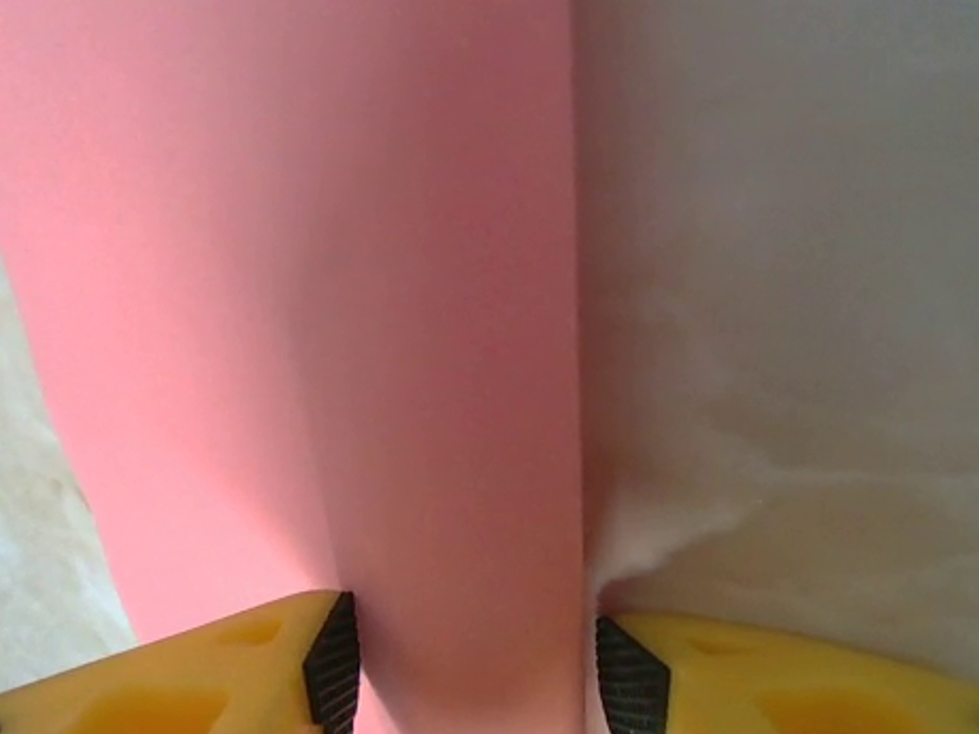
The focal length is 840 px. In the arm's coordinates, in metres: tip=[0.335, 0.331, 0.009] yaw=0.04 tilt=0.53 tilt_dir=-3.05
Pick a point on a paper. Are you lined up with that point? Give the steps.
Paper: at (299, 220)
Where the gripper would land: (495, 629)
Offset right in the picture ≈ -0.021 m
Offset up in the picture ≈ 0.045 m
Picture right, in the arm's axes = (cos(yaw), sin(yaw)) = (cos(0.04), sin(0.04)) = (0.999, 0.040)
Picture up, in the arm's axes = (-sin(yaw), cos(yaw)) = (-0.040, 0.999)
Move = offset right * picture right + offset up * picture up = -0.021 * (0.999, 0.040) + 0.045 * (-0.040, 0.999) = (-0.023, 0.044) m
Goal = tip + move = (0.335, 0.331) + (-0.023, 0.044) = (0.312, 0.375) m
Length of the move = sqrt((-0.023)^2 + 0.044^2) = 0.050 m
Lined up (within 0.02 m)? 0.050 >= 0.02, so no
